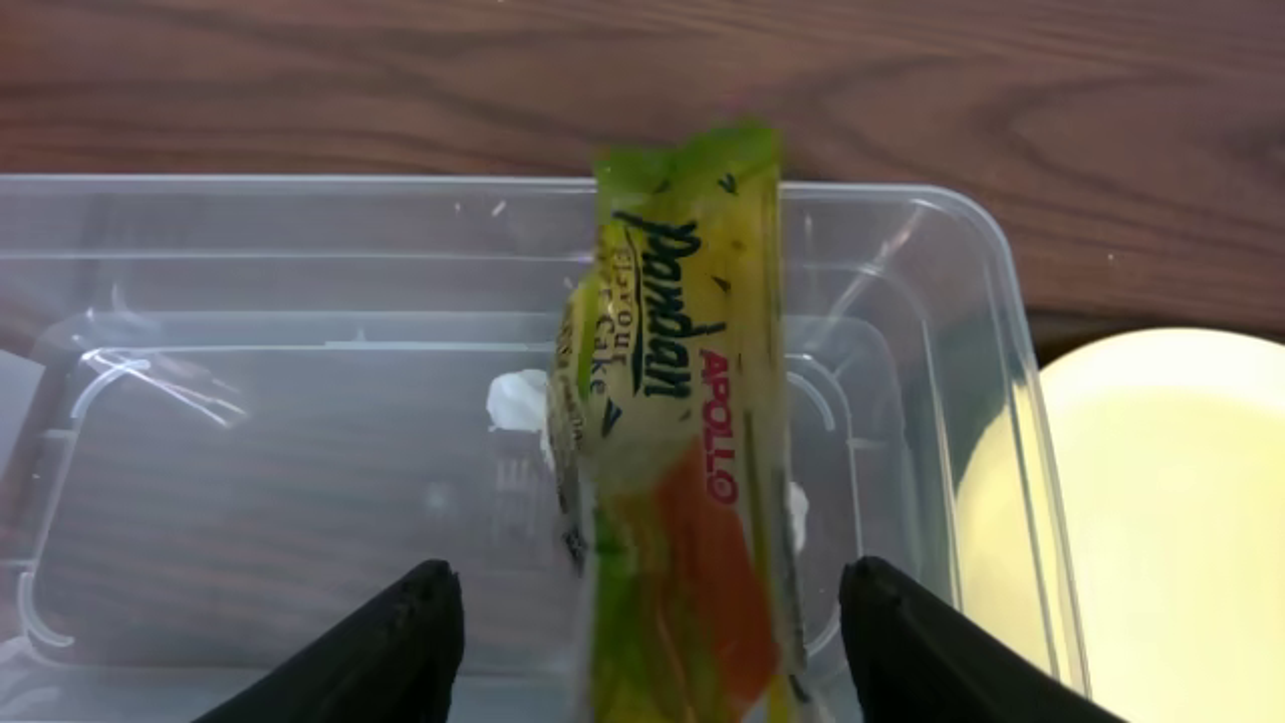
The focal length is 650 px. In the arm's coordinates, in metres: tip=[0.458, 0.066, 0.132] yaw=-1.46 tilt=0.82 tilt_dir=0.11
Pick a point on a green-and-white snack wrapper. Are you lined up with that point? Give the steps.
Green-and-white snack wrapper: at (673, 402)
Where the gripper would land, going straight down: (642, 597)
Offset right in the picture ≈ 0.005 m
Offset up in the picture ≈ 0.036 m
Picture right, in the arm's axes = (cos(yaw), sin(yaw)) = (cos(-1.46), sin(-1.46)) = (0.111, -0.994)
Picture up, in the arm's axes = (-sin(yaw), cos(yaw)) = (0.994, 0.111)
Move = offset right · picture right + offset up · picture up = 0.005 · (0.111, -0.994) + 0.036 · (0.994, 0.111) = (0.036, -0.001) m
Goal = tip + move = (0.458, 0.066) + (0.036, -0.001) = (0.494, 0.065) m
Distance to move = √(0.036² + (-0.001)²) = 0.036 m
Lined up (within 0.02 m)? 0.036 ≥ 0.02, so no
